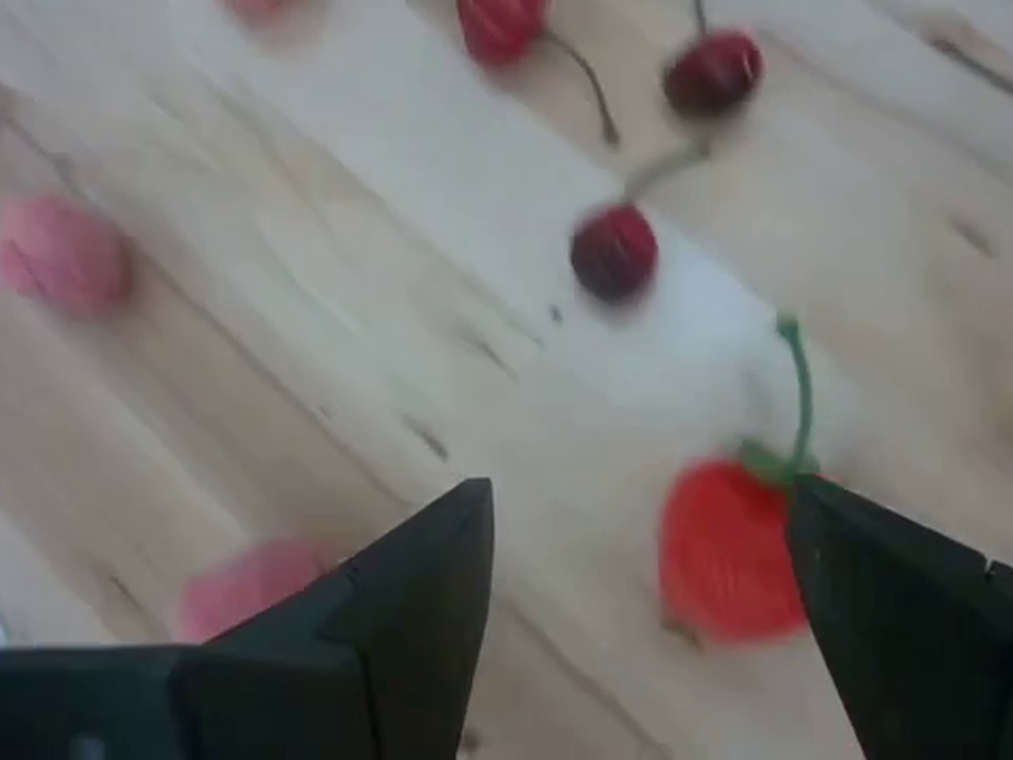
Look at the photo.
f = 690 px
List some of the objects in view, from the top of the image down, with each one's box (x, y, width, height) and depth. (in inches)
1. red strawberry: [663, 30, 101, 88]; 6.3 in
2. red strawberry: [570, 203, 88, 101]; 6.2 in
3. red strawberry: [658, 460, 148, 184]; 5.7 in

